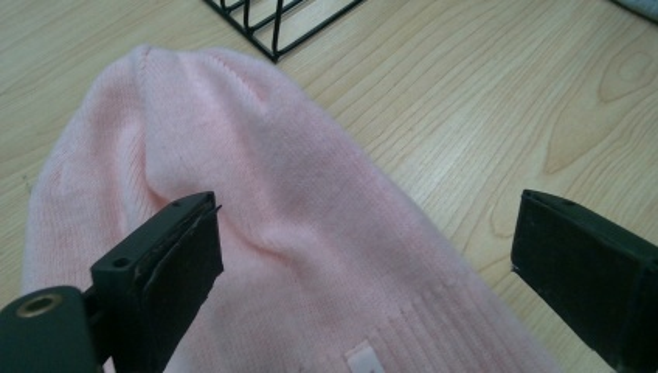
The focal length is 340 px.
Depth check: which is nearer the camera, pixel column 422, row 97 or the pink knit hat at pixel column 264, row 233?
pink knit hat at pixel column 264, row 233
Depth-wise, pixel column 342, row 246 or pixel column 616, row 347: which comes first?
pixel column 616, row 347
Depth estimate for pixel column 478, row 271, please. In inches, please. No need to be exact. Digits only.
6
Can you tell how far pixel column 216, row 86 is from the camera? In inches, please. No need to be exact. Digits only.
7
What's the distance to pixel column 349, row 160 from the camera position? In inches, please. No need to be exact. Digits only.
6
